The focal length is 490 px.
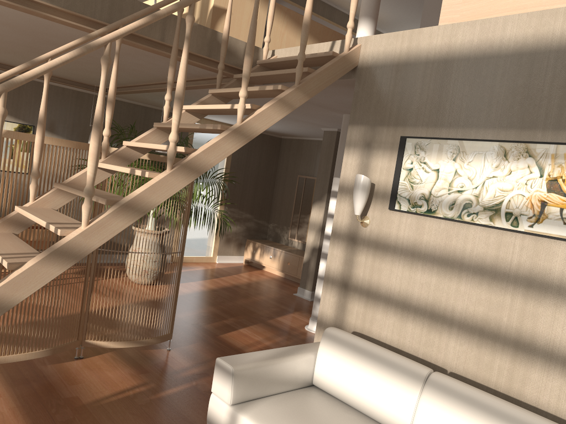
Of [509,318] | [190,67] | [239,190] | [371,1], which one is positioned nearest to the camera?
[509,318]

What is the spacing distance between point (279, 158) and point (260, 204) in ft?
3.08

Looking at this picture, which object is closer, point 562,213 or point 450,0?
point 562,213

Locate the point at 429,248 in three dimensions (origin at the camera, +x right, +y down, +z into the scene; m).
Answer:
(0.90, 0.22, 3.02)

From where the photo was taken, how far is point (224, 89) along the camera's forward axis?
366 centimetres

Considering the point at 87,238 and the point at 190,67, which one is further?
the point at 190,67

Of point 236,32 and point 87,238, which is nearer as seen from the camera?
point 87,238

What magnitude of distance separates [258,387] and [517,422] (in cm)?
128

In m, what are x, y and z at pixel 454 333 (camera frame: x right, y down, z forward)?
(1.00, 0.71, 2.86)

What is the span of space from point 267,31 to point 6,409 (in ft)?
10.9

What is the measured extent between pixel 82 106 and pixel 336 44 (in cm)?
434

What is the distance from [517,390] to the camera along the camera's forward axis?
2578 mm

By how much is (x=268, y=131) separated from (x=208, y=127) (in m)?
5.62

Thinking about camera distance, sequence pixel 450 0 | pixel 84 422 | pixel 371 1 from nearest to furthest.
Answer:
pixel 84 422 → pixel 450 0 → pixel 371 1

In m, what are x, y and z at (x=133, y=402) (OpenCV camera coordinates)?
(-0.98, 1.25, 3.22)

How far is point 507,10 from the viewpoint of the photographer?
2960 millimetres

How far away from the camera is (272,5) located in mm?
4122

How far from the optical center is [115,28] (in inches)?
130

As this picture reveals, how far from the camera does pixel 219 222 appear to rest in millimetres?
8497

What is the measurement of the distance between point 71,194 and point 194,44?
1513 millimetres

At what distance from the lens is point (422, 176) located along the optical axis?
307 cm

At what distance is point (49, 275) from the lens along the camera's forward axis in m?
2.33

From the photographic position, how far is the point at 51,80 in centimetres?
628
